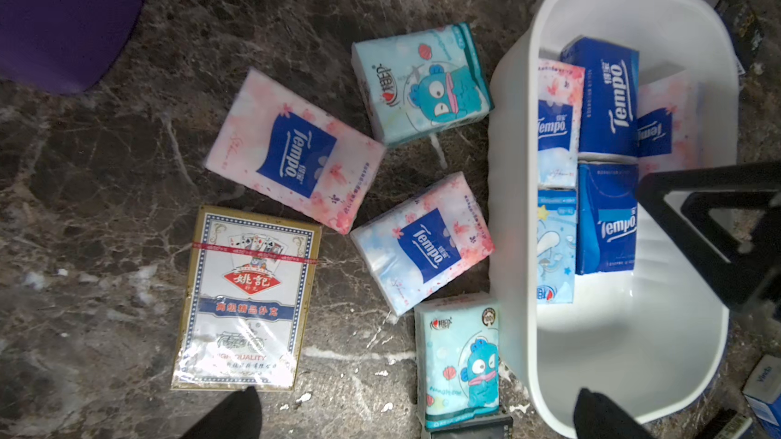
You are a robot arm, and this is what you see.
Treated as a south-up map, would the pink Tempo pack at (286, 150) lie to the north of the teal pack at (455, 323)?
no
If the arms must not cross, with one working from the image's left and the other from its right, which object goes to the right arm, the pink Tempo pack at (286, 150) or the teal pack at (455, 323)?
the teal pack
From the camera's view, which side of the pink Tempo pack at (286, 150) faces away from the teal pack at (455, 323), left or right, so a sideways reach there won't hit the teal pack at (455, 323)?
left
